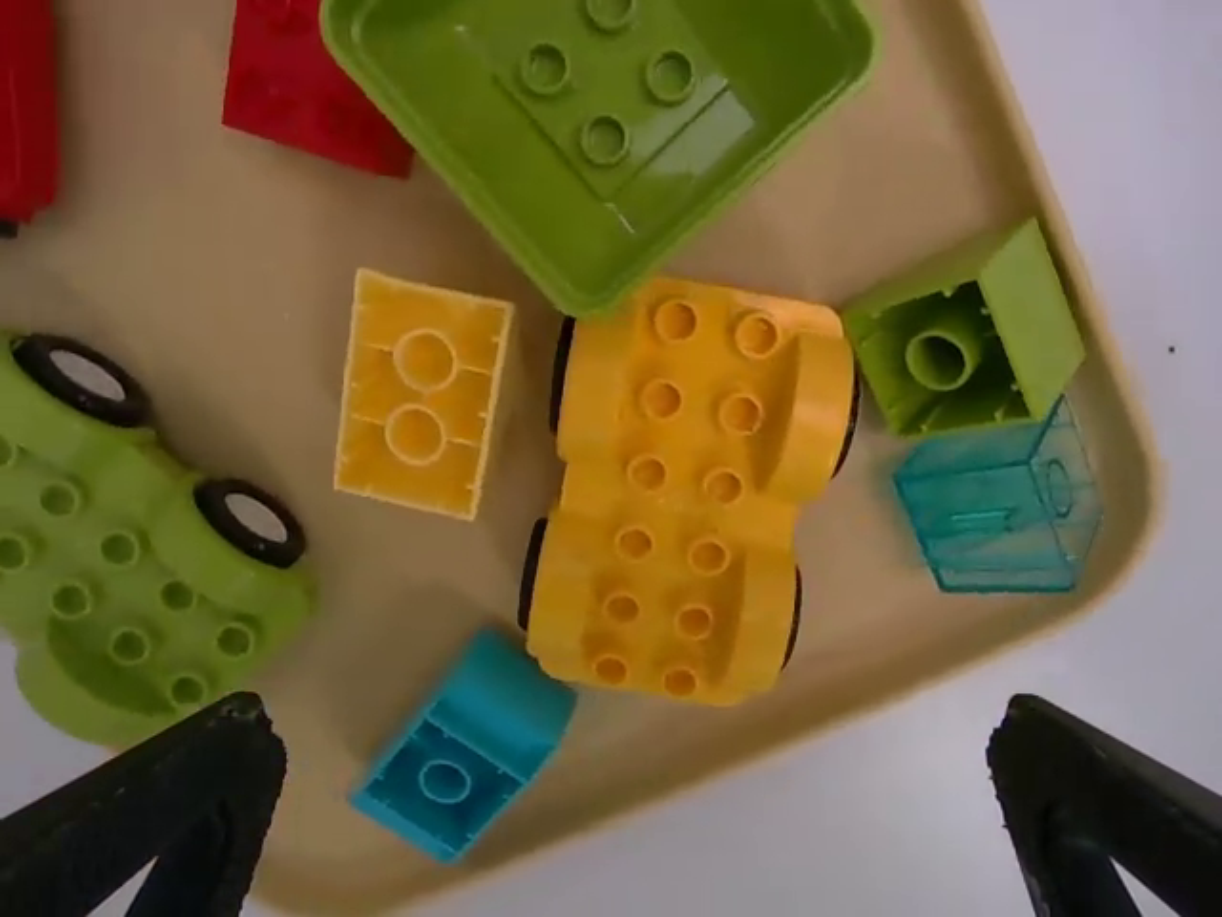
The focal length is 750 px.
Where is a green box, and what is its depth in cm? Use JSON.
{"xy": [590, 193], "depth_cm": 14.6}
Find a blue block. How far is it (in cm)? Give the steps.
Location: (459, 747)
Endpoints: (416, 712), (518, 792)
Apparent size = √((518 - 416)² + (792 - 712)²) = 130 px
Physical size ≈ 3.3 cm
Distance = focal length × physical size / apparent size = 750 × 3.3 / 130 = 19.0 cm
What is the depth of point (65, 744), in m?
0.220
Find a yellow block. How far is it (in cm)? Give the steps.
Location: (419, 392)
Endpoints: (398, 502), (435, 290)
Apparent size = √((435 - 398)² + (502 - 290)²) = 215 px
Physical size ≈ 4.7 cm
Distance = focal length × physical size / apparent size = 750 × 4.7 / 215 = 16.4 cm
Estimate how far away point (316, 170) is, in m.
0.166
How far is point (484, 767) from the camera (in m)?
0.186
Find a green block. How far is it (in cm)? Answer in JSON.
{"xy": [967, 344], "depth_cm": 14.6}
